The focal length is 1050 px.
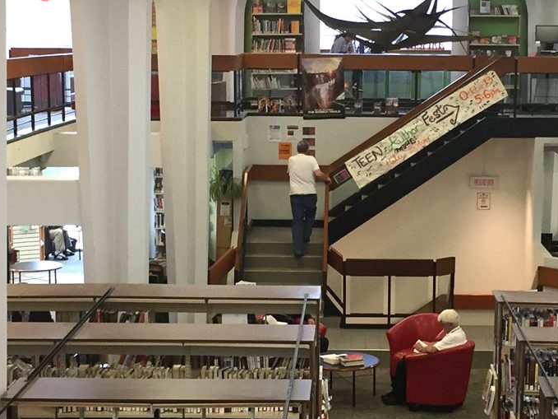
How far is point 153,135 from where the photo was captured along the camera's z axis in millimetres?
14399

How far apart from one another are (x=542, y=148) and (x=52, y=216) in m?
8.93

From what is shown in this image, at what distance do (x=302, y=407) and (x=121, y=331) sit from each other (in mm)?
1546

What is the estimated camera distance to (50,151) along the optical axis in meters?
14.4

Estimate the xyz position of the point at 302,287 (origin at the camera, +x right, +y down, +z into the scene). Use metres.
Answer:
(0.18, 0.57, 7.83)

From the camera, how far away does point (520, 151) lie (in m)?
16.6

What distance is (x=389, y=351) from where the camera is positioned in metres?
12.6

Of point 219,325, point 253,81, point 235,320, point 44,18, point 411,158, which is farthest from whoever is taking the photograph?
point 44,18

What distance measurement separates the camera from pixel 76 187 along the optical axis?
977cm

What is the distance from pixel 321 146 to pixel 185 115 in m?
5.13

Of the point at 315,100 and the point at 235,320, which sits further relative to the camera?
the point at 315,100

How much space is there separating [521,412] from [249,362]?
1.79m

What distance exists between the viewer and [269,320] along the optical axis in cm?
1011

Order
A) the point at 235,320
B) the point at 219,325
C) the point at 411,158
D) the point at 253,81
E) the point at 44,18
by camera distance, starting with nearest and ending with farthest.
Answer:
1. the point at 219,325
2. the point at 235,320
3. the point at 411,158
4. the point at 253,81
5. the point at 44,18

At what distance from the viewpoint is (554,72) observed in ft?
50.8

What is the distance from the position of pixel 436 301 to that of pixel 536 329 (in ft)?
24.5

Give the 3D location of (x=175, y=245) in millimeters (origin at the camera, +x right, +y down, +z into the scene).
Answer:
(-1127, 392, 11817)

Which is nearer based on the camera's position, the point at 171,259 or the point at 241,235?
the point at 171,259

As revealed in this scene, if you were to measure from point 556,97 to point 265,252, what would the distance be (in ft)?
16.3

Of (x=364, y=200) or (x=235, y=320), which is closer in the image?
(x=235, y=320)

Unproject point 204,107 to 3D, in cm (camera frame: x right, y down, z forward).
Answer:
(-86, -120, 1246)

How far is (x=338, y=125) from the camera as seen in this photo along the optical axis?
1689 centimetres

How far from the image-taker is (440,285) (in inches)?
653
